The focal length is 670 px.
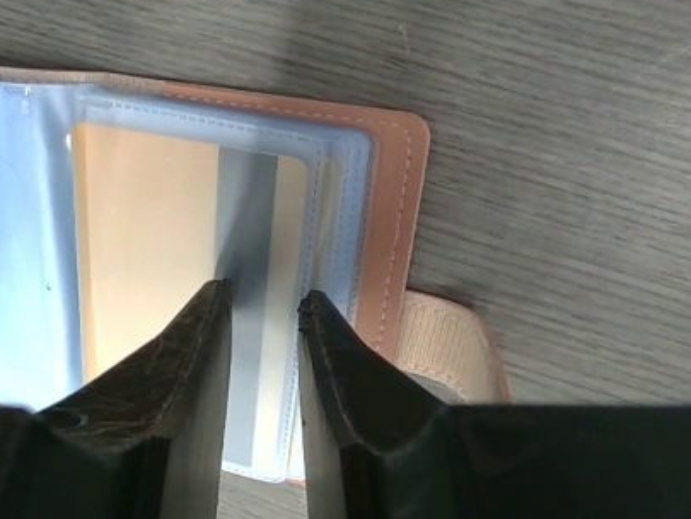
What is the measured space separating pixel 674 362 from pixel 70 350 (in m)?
0.145

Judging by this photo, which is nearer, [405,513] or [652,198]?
[405,513]

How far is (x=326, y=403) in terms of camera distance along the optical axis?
85mm

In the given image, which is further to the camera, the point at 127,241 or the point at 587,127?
the point at 127,241

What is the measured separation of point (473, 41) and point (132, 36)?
0.072 metres

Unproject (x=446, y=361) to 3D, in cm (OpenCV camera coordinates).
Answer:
(2.3, 2.3, 15.8)

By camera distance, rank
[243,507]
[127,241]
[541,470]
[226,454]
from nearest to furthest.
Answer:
[541,470] → [127,241] → [226,454] → [243,507]

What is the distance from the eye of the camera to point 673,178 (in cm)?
13.5

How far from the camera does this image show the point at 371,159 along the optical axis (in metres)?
0.140

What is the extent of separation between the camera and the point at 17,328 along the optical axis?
17.4cm

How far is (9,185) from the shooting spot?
6.08 inches

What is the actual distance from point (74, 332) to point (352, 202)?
83 mm

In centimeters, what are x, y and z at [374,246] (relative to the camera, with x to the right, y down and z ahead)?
(0.6, -0.3, 14.8)

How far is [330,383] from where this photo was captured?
0.092 metres

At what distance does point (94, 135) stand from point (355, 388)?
0.302 feet

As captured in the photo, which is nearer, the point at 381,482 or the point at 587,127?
the point at 381,482

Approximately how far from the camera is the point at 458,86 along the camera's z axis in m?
0.133

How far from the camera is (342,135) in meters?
0.139

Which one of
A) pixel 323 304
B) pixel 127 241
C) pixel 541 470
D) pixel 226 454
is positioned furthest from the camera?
pixel 226 454

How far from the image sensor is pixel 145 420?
2.93 inches

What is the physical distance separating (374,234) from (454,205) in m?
0.018

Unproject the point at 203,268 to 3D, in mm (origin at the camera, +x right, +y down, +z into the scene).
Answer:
(-33, 2, 155)

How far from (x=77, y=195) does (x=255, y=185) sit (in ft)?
0.147
